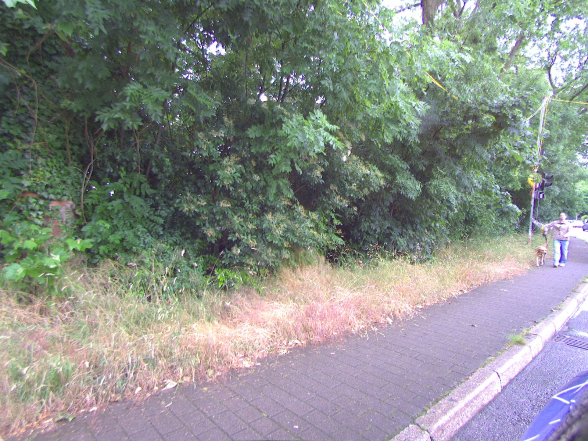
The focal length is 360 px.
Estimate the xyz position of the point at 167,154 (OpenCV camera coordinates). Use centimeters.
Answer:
(-152, -76, 428)

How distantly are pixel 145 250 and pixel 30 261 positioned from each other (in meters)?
1.36

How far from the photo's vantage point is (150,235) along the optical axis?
4.44 meters

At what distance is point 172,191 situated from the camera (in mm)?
4853

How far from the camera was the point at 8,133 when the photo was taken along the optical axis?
361cm

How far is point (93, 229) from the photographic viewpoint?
155 inches

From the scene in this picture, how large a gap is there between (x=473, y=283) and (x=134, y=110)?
692 centimetres

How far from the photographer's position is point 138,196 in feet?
14.3

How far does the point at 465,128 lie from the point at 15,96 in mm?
7404

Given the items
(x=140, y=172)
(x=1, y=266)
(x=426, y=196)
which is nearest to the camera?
(x=1, y=266)

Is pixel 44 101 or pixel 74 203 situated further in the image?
pixel 74 203

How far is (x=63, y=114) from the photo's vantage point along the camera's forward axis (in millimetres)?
3817

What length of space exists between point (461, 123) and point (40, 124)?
7.00 meters

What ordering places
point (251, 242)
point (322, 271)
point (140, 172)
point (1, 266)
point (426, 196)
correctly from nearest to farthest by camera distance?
point (1, 266) < point (140, 172) < point (251, 242) < point (322, 271) < point (426, 196)

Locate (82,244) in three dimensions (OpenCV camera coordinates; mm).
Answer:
(-2045, 220, 3411)

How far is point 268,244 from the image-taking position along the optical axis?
17.4 ft

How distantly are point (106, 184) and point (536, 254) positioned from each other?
11165 millimetres

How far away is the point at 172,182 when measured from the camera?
4697 millimetres

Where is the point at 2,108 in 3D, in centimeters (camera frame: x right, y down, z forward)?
(-310, -115, 368)

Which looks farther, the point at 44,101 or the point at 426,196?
the point at 426,196

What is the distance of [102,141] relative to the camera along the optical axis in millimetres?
3985

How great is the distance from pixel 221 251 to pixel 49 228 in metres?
2.02
